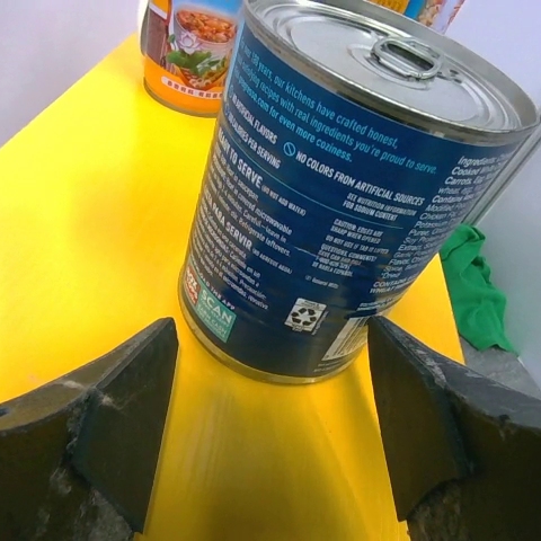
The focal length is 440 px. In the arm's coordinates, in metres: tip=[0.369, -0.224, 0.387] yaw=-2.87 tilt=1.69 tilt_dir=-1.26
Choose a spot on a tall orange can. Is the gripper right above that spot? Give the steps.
Tall orange can: pixel (186, 38)
Where the gripper would land: (270, 326)
Gap right in the picture ≈ -0.059 m
Gap up in the picture ≈ 0.176 m
Picture right, in the arm's axes = (cos(yaw), sin(yaw)) = (cos(-2.87), sin(-2.87)) = (-0.963, -0.268)
Picture up, in the arm's axes = (-sin(yaw), cos(yaw)) = (0.268, -0.963)
Move = gap right * picture right + gap up * picture up = -0.059 * (-0.963, -0.268) + 0.176 * (0.268, -0.963) = (0.104, -0.154) m
Goal = tip + move = (0.369, -0.224) + (0.104, -0.154) = (0.473, -0.378) m
Length of the move = sqrt(0.104^2 + (-0.154)^2) = 0.186 m
Lined up (within 0.02 m)? 0.186 >= 0.02, so no
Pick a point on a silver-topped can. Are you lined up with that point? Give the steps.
Silver-topped can: pixel (364, 130)
Where the gripper would land: (270, 326)
Gap right in the picture ≈ -0.003 m
Gap up in the picture ≈ -0.007 m (measured in the arm's xy plane; from this camera angle, the point appears above the landing spot)
Picture right, in the arm's axes = (cos(yaw), sin(yaw)) = (cos(-2.87), sin(-2.87)) = (-0.963, -0.268)
Picture up, in the arm's axes = (-sin(yaw), cos(yaw)) = (0.268, -0.963)
Move = gap right * picture right + gap up * picture up = -0.003 * (-0.963, -0.268) + (-0.007) * (0.268, -0.963) = (0.001, 0.008) m
Goal = tip + move = (0.369, -0.224) + (0.001, 0.008) = (0.370, -0.216) m
Length of the move = sqrt(0.001^2 + 0.008^2) = 0.008 m
Lined up (within 0.02 m)? 0.008 < 0.02, so yes
